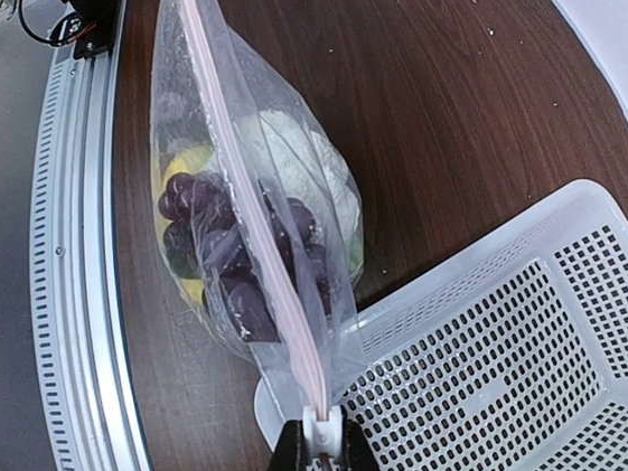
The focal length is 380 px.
Between the surface at x=484, y=318 and the surface at x=427, y=88, the one that comes first in depth is the surface at x=484, y=318.
From the surface at x=47, y=238 to the surface at x=374, y=403 it is 41.1 centimeters.
The surface at x=374, y=403 lies at roughly 32.3 centimeters from the camera.
The depth of the surface at x=439, y=170 is 39.0 centimeters.
